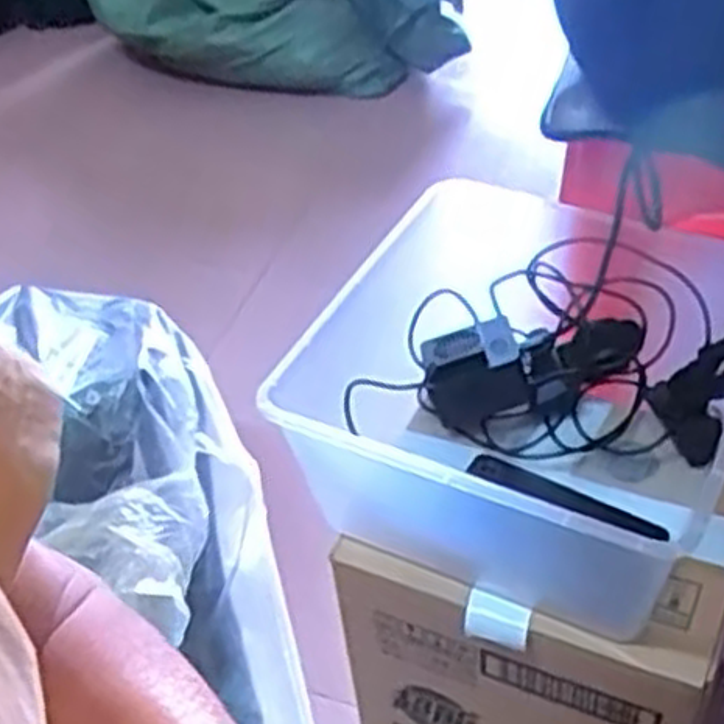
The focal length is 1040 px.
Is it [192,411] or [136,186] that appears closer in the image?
[192,411]

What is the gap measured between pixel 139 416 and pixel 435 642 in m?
0.334

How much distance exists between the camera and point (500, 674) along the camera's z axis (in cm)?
78.1

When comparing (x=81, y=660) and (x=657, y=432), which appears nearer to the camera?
(x=81, y=660)

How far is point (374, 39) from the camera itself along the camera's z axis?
1.828 metres

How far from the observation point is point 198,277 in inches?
88.12

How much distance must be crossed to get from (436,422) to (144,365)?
27.9cm

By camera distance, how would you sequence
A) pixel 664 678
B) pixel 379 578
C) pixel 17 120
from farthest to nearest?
1. pixel 17 120
2. pixel 379 578
3. pixel 664 678

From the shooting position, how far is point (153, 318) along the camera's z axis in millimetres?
1022

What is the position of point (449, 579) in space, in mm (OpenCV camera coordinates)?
(63, 158, 750)

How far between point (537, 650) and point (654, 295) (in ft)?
0.968

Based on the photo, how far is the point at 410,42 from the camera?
182.2cm

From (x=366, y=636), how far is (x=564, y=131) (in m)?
0.452

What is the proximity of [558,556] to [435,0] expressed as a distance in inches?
53.72

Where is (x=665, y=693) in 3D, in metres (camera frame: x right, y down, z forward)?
(0.205, 0.224, 0.694)

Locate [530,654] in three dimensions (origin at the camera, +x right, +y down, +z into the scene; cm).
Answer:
(12.0, 20.9, 73.5)

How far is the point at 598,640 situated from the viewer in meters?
0.707

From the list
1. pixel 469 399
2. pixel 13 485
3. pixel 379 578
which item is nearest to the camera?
pixel 13 485

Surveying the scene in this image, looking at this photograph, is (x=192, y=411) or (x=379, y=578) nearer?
(x=379, y=578)

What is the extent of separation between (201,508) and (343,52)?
1.104m

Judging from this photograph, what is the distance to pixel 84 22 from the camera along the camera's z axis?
7.461 feet

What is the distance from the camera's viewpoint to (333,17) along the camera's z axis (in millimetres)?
1809

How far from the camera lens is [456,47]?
1.853 meters
